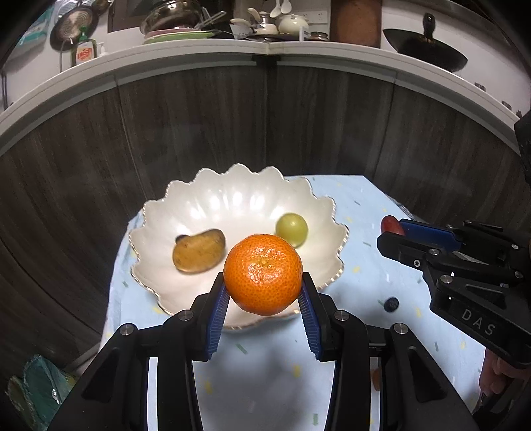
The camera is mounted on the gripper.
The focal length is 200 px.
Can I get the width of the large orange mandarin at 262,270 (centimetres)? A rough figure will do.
It's about 4 cm across.

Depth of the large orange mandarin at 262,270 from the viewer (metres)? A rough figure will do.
0.10 m from the camera.

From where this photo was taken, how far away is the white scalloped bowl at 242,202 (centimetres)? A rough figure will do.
It's roughly 36 cm from the lens.

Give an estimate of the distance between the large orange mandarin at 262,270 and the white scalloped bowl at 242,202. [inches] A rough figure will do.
About 11 in.

